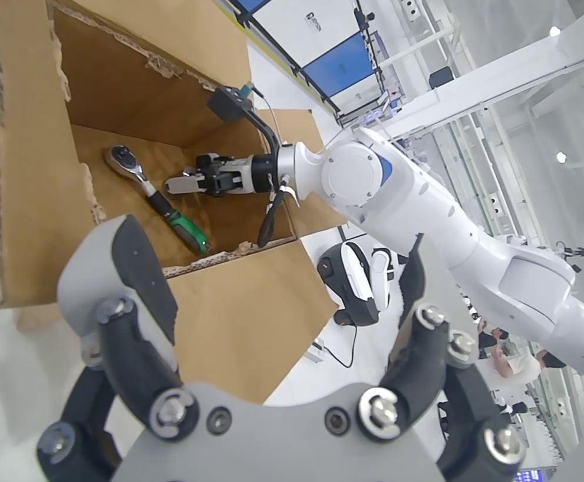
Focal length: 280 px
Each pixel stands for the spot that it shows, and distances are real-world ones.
* **d(the spot at (363, 340), the spot at (118, 179)):** 2962 mm
* **d(the spot at (516, 73), the spot at (269, 33)):** 5375 mm
* **d(the spot at (188, 221), the spot at (278, 254)):** 161 mm
* **farther one between the spot at (516, 73) and the spot at (363, 188):** the spot at (516, 73)
